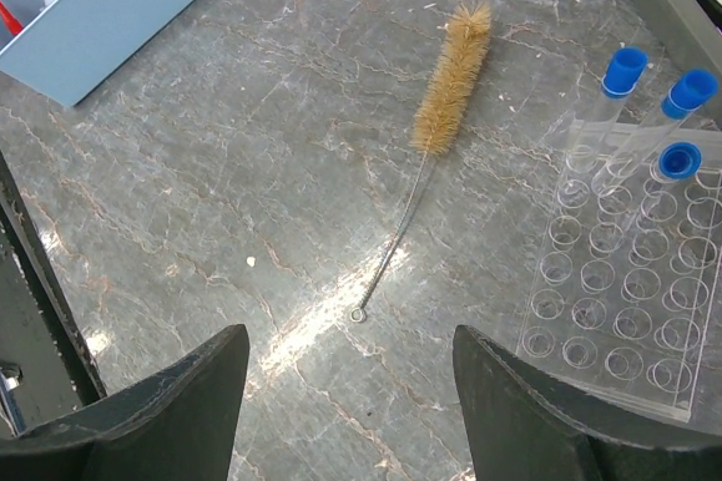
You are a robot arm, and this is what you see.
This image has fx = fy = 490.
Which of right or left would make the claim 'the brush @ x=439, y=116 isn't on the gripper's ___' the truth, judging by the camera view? Left.
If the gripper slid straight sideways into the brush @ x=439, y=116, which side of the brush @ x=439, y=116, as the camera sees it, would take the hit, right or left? Left.
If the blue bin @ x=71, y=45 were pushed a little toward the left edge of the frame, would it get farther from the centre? Yes.
